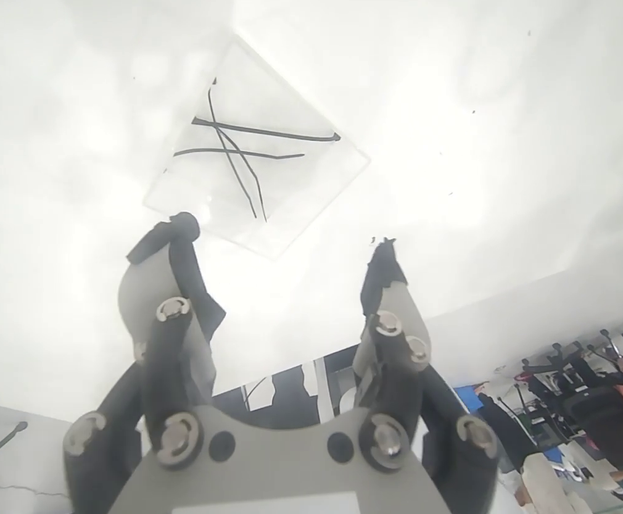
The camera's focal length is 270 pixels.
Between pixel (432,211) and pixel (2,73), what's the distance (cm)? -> I get 30.3 cm.
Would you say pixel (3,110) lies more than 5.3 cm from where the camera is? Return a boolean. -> true
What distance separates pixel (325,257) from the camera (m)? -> Pixel (325,257) sits about 0.271 m away.
